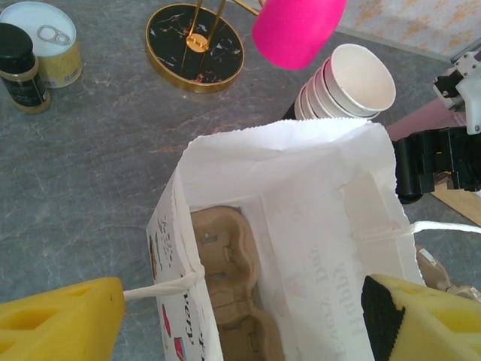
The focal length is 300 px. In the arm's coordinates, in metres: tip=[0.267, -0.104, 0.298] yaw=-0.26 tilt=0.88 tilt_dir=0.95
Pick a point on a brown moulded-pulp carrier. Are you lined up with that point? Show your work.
Brown moulded-pulp carrier: at (226, 263)
Going straight down, the gripper lands at: (147, 292)
Offset right in the picture ≈ 0.089 m
Offset up in the picture ≈ 0.033 m
Picture right, in the arm's axes = (cos(yaw), sin(yaw)) = (cos(-0.26), sin(-0.26)) = (0.966, -0.257)
Picture up, in the arm's axes = (-sin(yaw), cos(yaw)) = (0.257, 0.966)
Move = offset right × picture right + offset up × picture up = 0.089 × (0.966, -0.257) + 0.033 × (0.257, 0.966) = (0.094, 0.009) m
Target = tip + move = (0.267, -0.104) + (0.094, 0.009) = (0.361, -0.095) m
Distance to move = √(0.094² + 0.009²) = 0.094 m
Lined up (within 0.02 m)? 0.094 ≥ 0.02, so no
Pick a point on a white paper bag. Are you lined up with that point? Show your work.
White paper bag: at (315, 195)
Going straight down, the gripper lands at: (147, 292)
Offset right in the picture ≈ 0.102 m
Offset up in the picture ≈ 0.072 m
Picture right, in the arm's axes = (cos(yaw), sin(yaw)) = (cos(-0.26), sin(-0.26)) = (0.966, -0.257)
Picture up, in the arm's axes = (-sin(yaw), cos(yaw)) = (0.257, 0.966)
Move = offset right × picture right + offset up × picture up = 0.102 × (0.966, -0.257) + 0.072 × (0.257, 0.966) = (0.117, 0.043) m
Target = tip + move = (0.267, -0.104) + (0.117, 0.043) = (0.384, -0.061) m
Distance to move = √(0.117² + 0.043²) = 0.125 m
Lined up (within 0.02 m)? 0.125 ≥ 0.02, so no
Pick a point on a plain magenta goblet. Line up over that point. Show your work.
Plain magenta goblet: at (297, 30)
Going straight down, the gripper lands at: (147, 292)
Offset right in the picture ≈ 0.104 m
Offset up in the picture ≈ 0.245 m
Picture right, in the arm's axes = (cos(yaw), sin(yaw)) = (cos(-0.26), sin(-0.26)) = (0.966, -0.257)
Picture up, in the arm's axes = (-sin(yaw), cos(yaw)) = (0.257, 0.966)
Move = offset right × picture right + offset up × picture up = 0.104 × (0.966, -0.257) + 0.245 × (0.257, 0.966) = (0.163, 0.210) m
Target = tip + move = (0.267, -0.104) + (0.163, 0.210) = (0.430, 0.106) m
Distance to move = √(0.163² + 0.210²) = 0.266 m
Lined up already (within 0.02 m)? 0.266 ≥ 0.02, so no
